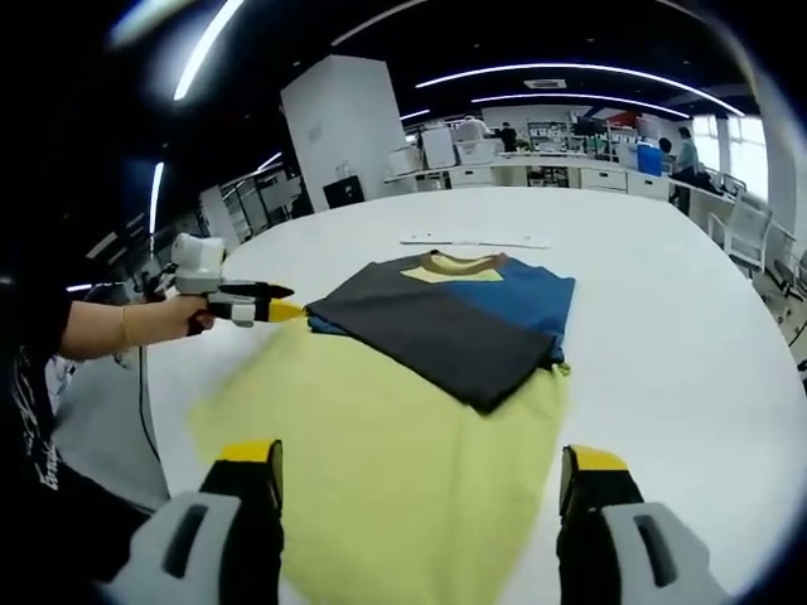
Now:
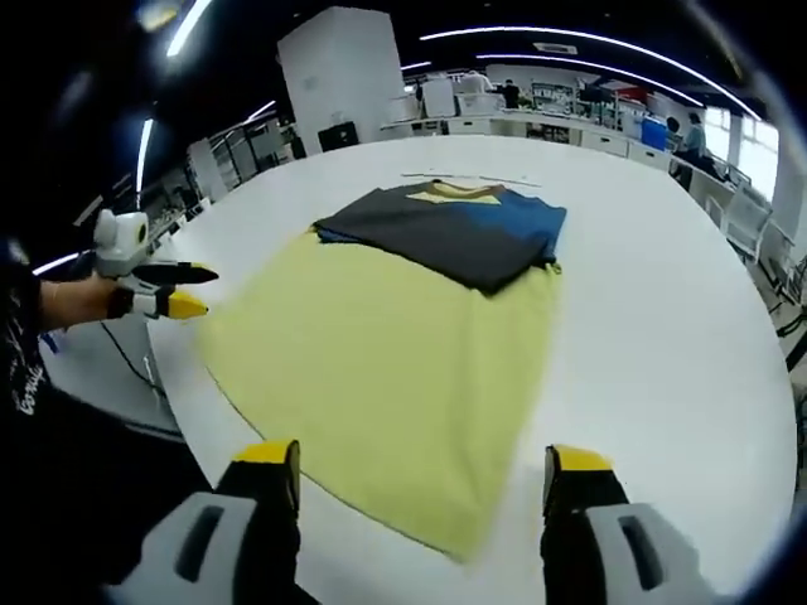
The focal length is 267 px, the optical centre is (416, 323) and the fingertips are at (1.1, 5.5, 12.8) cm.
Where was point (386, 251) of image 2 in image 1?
[376, 350]
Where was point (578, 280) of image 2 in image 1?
[588, 376]
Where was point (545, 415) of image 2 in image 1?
[538, 553]
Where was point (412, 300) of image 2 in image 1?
[400, 420]
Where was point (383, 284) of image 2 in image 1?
[371, 396]
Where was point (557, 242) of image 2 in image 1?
[566, 330]
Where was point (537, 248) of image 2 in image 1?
[544, 347]
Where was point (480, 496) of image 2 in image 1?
out of view
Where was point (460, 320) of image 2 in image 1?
[451, 449]
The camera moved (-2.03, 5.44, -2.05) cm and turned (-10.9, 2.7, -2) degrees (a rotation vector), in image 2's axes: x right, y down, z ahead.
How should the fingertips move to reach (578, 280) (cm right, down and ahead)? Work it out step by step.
In image 1: (588, 376)
Lens distortion: too large to triangulate
Depth ≈ 20.8 cm
Right of the camera ≈ 14.7 cm
Down from the camera ≈ -3.9 cm
Offset = (right, down, depth) - fingertips = (14.7, -3.9, 20.8) - (1.1, 5.5, 12.8) = (13.6, -9.4, 8.0) cm
Is that point where the fingertips would close? no
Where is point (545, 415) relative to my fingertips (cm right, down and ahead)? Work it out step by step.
In image 1: (538, 553)
Lens distortion: too large to triangulate
Depth ≈ 13.6 cm
Right of the camera ≈ 7.5 cm
Down from the camera ≈ 5.4 cm
Offset = (right, down, depth) - fingertips = (7.5, 5.4, 13.6) - (1.1, 5.5, 12.8) = (6.4, -0.1, 0.8) cm
Is that point where the fingertips would close? no
